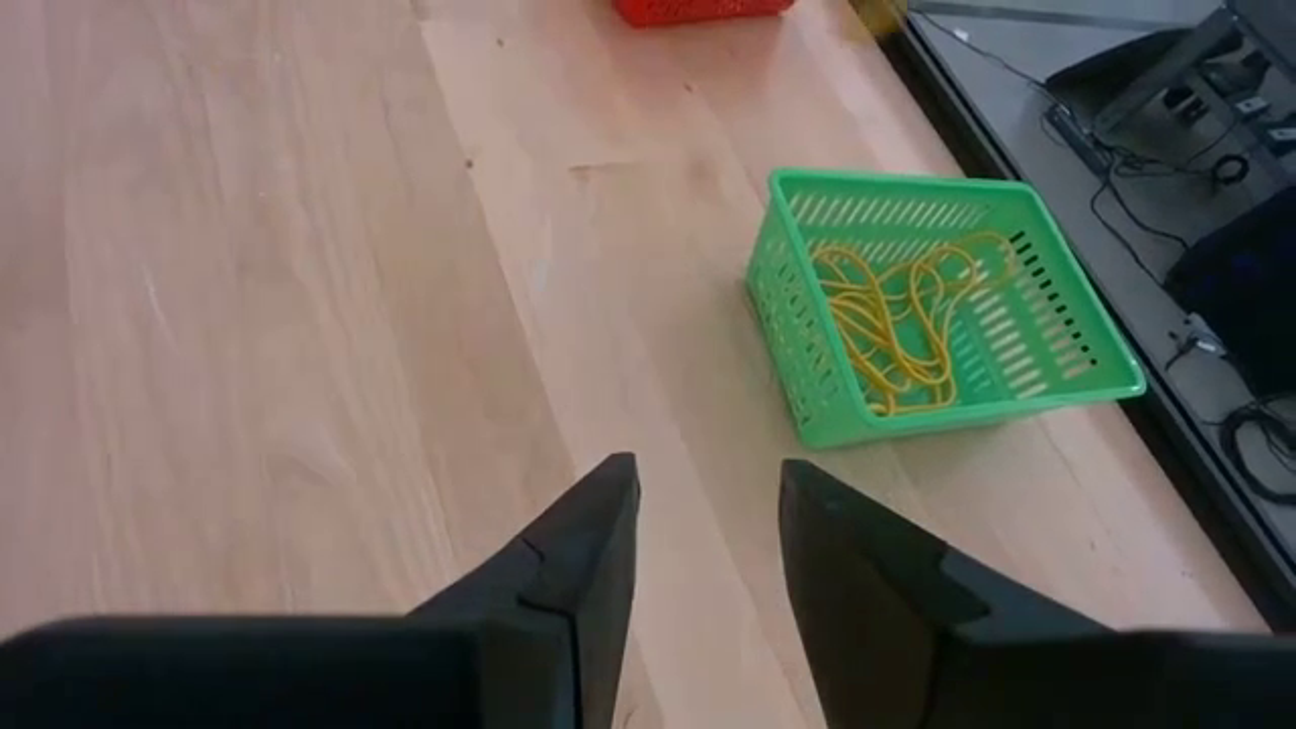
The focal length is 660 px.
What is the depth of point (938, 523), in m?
0.280
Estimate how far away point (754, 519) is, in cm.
25.3
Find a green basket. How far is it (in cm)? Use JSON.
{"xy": [932, 302], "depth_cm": 33.5}
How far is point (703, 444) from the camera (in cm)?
26.0
